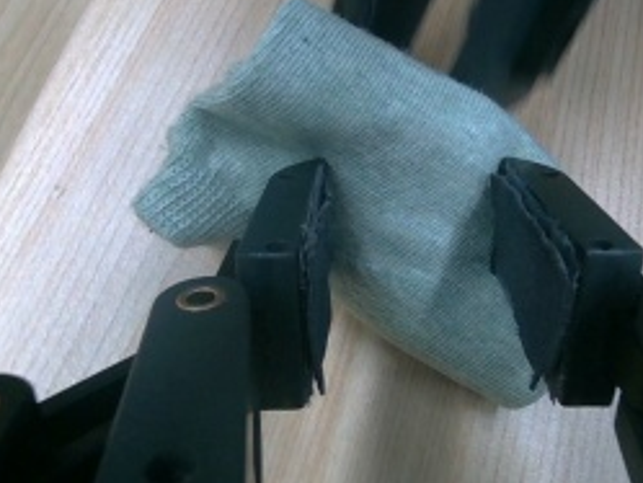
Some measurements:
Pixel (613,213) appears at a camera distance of 13 cm.
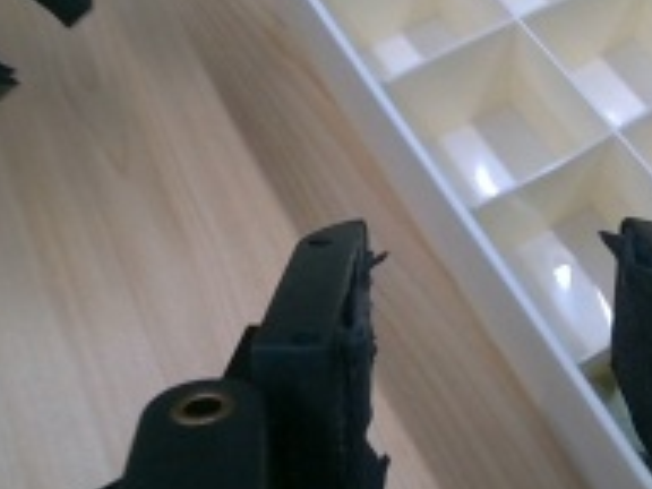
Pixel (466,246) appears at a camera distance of 20 cm.
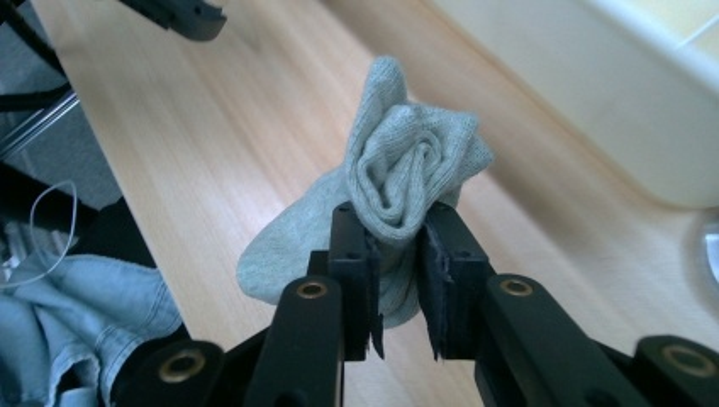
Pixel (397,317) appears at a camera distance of 10 cm.
